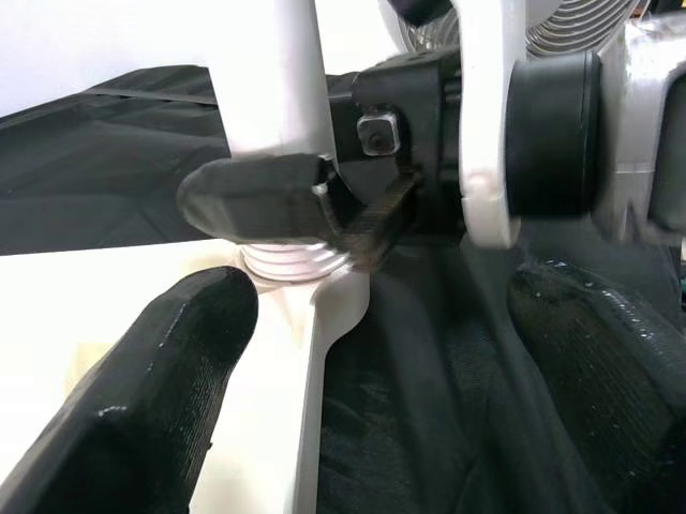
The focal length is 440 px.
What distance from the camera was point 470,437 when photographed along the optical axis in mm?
147

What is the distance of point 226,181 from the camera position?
112 millimetres

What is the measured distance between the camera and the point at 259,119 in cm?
13.2

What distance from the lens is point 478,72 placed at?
9.9cm

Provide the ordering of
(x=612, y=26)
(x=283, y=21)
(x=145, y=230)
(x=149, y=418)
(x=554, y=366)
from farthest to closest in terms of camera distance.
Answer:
(x=612, y=26), (x=145, y=230), (x=283, y=21), (x=554, y=366), (x=149, y=418)

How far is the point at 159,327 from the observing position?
0.069m

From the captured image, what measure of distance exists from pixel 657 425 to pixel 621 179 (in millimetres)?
59

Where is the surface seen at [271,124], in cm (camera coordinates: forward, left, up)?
(13.2, 2.3, 3.9)

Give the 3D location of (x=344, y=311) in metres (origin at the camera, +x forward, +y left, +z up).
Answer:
(0.176, 0.001, -0.023)

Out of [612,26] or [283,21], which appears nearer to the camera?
[283,21]

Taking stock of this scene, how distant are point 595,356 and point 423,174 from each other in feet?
0.202

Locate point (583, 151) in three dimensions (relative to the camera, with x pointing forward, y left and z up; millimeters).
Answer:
(98, -53, 23)

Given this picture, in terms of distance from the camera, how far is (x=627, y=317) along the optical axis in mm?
67

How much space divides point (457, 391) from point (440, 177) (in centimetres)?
8.6

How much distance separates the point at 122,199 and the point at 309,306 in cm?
20.1

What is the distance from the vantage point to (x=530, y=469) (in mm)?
137

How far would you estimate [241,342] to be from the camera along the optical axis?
92 mm

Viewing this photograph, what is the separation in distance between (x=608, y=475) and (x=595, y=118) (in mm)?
73

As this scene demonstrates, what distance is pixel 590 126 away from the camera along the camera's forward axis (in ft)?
0.317

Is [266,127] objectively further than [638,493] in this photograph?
Yes

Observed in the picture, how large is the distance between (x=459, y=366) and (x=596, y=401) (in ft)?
0.334

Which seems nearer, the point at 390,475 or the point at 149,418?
the point at 149,418

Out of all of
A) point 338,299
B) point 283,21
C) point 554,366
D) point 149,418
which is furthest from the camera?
point 338,299
